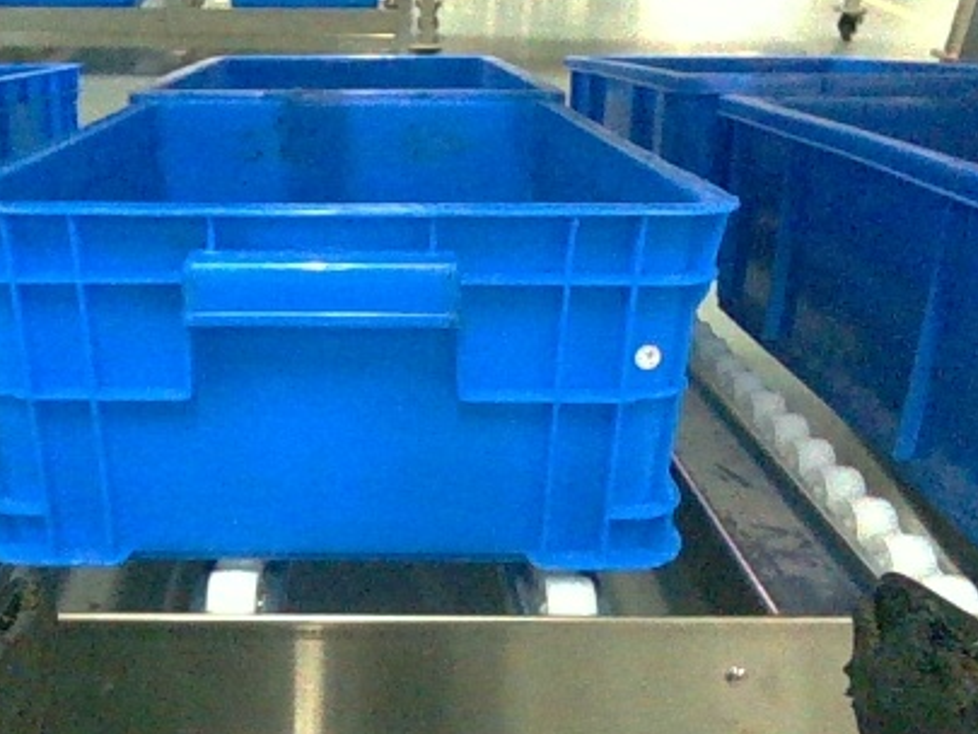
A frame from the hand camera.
Which is nearer to the fingertips of the gripper, the blue crate @ 329,327 or the rollers @ 233,587? Answer: The blue crate.
